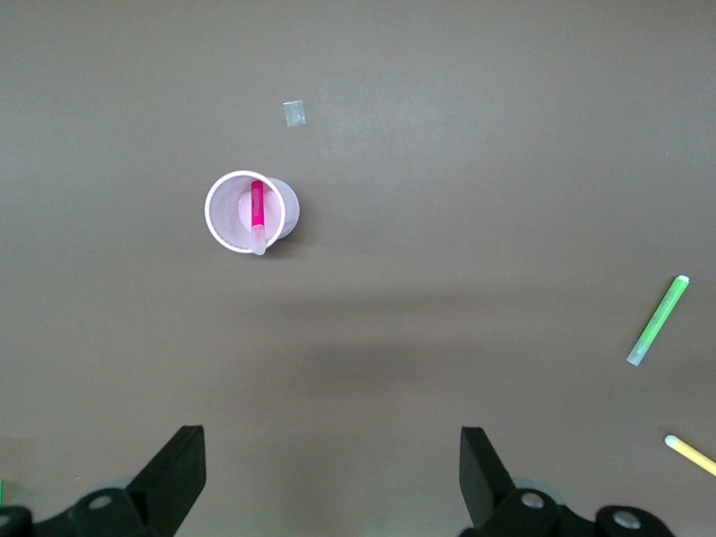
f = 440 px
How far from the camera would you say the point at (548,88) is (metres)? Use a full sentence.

The camera is separated from the point at (548,88) by 0.525 metres.

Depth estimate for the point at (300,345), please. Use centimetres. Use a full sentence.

The range from the camera to the point at (300,345) is 60.6 centimetres.

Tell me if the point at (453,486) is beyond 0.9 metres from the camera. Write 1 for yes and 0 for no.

0

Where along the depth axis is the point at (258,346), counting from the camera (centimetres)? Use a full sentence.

The camera sees the point at (258,346) at a depth of 61.0 centimetres.

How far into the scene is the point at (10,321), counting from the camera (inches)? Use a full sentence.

The camera is separated from the point at (10,321) by 24.5 inches.

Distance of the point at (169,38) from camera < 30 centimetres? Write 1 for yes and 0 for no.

0

